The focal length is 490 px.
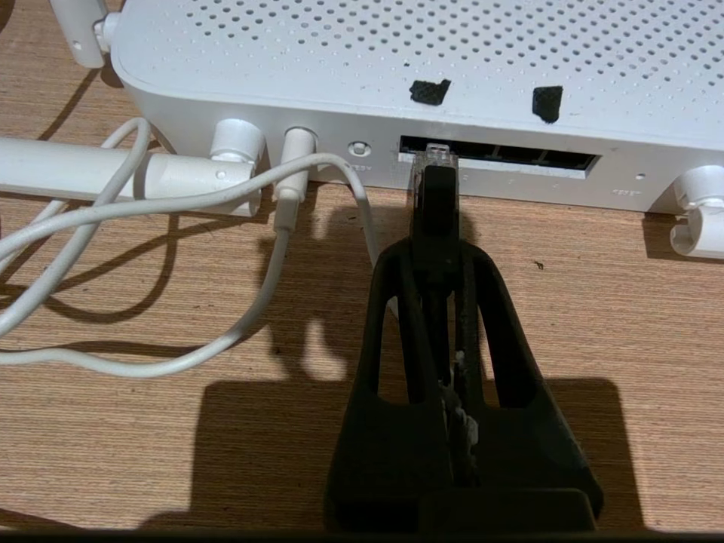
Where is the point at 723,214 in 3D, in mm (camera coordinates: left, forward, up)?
(-97, 127, 15)

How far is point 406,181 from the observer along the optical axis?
0.154 m

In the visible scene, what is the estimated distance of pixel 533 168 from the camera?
0.145 metres

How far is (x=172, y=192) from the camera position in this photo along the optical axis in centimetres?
12.6

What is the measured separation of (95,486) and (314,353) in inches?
2.42

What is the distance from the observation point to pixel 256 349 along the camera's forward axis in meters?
0.136

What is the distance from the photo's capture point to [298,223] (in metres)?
0.153

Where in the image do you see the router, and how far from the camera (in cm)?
(472,67), 13.3 cm

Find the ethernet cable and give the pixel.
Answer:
(437, 157)

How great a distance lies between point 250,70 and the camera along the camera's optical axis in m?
0.131

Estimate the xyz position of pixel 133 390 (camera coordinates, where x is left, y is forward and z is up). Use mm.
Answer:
(60, 132, -31)

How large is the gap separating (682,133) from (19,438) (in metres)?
0.189

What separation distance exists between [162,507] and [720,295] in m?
0.169

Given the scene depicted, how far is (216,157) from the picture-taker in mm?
132

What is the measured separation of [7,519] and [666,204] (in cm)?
20.0

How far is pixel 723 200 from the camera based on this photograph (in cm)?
13.2
